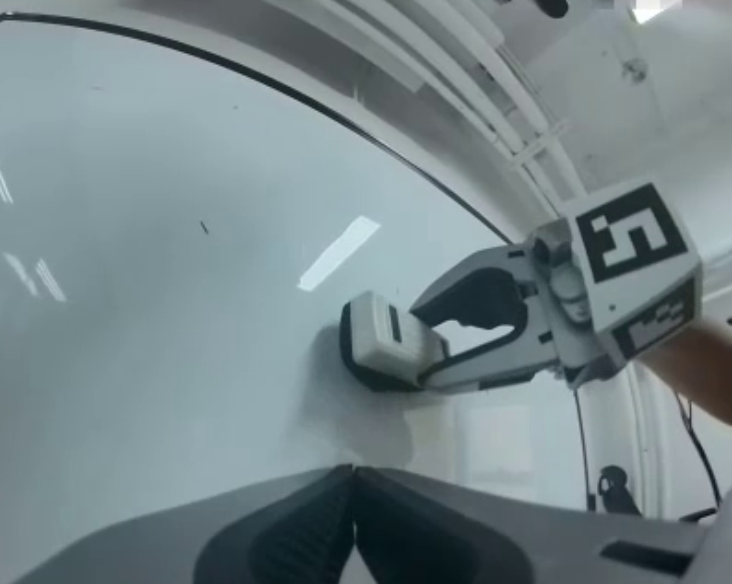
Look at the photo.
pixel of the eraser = (382, 343)
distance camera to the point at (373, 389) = 0.22 m
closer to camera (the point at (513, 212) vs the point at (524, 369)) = The point at (524, 369)
